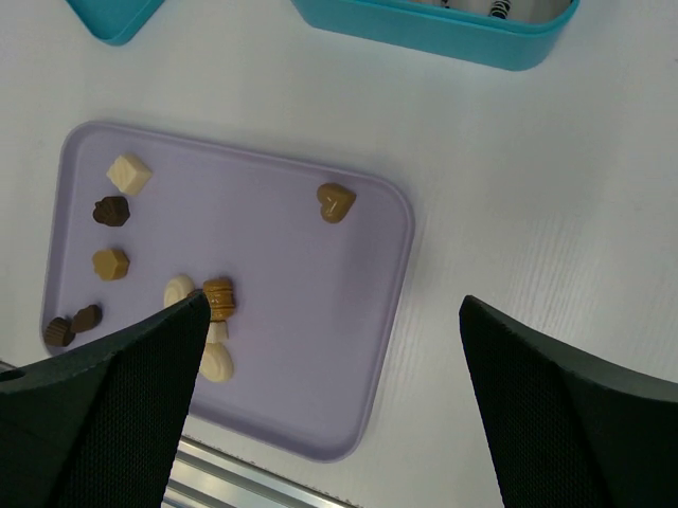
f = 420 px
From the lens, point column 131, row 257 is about 14in away.
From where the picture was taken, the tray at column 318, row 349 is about 13in away.
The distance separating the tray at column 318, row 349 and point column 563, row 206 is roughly 8in.
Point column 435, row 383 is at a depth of 12in.
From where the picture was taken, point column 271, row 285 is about 13in away.
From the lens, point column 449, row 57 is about 11in away.
